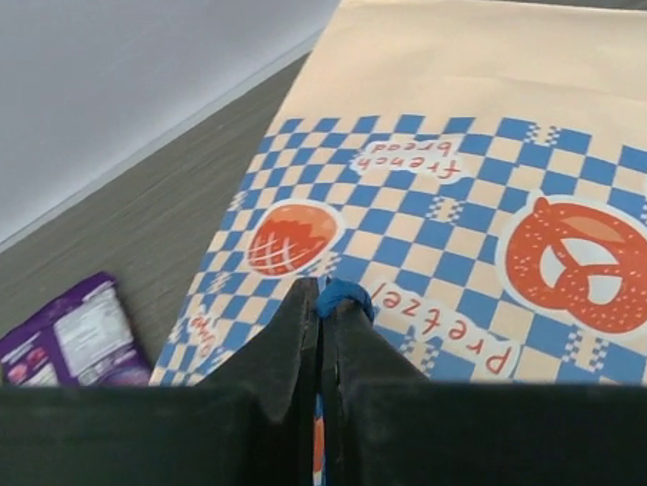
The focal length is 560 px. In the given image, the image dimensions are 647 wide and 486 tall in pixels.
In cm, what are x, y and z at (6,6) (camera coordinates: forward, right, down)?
(42.2, -24.3, -18.1)

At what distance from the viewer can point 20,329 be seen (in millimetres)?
518

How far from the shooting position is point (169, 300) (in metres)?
0.502

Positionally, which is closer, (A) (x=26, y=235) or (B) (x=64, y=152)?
(B) (x=64, y=152)

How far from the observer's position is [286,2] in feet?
1.681

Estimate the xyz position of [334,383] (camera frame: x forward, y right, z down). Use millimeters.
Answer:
(82, 2, 20)

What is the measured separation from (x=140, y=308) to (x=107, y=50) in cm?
23.0

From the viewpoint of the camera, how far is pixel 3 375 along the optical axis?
516 mm

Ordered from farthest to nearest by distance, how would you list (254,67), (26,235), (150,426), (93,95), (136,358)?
(26,235) > (254,67) > (93,95) > (136,358) > (150,426)

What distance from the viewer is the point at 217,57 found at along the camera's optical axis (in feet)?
1.759

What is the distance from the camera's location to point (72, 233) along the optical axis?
57.6cm

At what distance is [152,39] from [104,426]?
20.32 inches

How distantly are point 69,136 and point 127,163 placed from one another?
6.2cm

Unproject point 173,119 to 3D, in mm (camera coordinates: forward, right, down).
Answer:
(571, -153, -127)

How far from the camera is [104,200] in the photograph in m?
0.574

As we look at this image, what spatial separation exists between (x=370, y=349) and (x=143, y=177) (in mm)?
512

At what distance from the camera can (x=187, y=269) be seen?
0.505 m

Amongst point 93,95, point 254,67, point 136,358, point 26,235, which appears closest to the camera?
point 136,358

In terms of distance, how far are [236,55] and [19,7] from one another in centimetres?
18.9

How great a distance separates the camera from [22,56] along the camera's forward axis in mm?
460

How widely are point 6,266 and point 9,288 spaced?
27 millimetres

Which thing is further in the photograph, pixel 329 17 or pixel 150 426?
pixel 329 17
